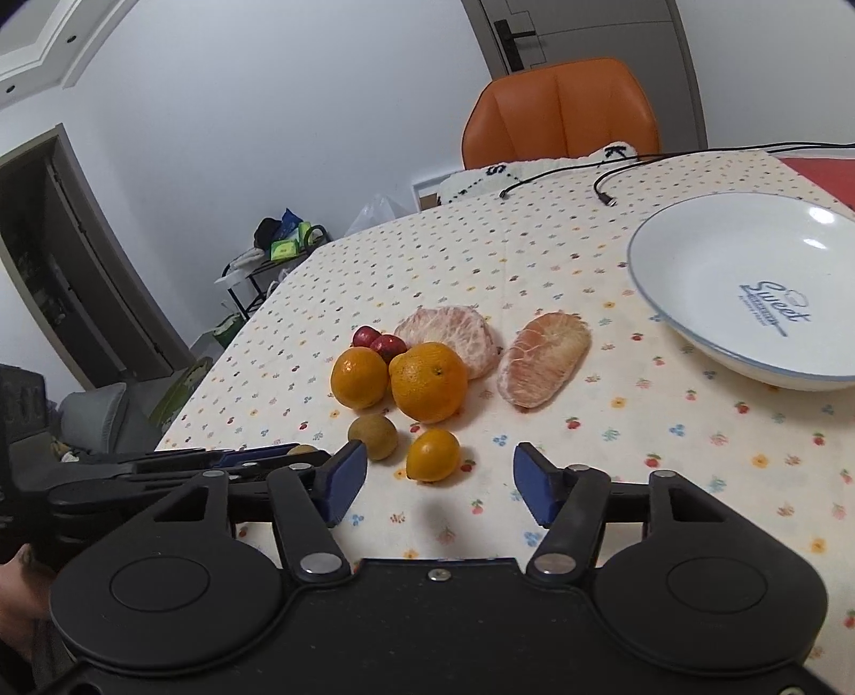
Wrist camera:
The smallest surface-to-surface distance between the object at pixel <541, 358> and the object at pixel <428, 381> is 1.7 cm.
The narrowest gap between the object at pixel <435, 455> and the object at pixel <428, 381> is 1.8 cm.
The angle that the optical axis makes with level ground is 34°.
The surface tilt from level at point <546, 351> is 30°.
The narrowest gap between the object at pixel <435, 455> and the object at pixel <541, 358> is 3.4 cm.
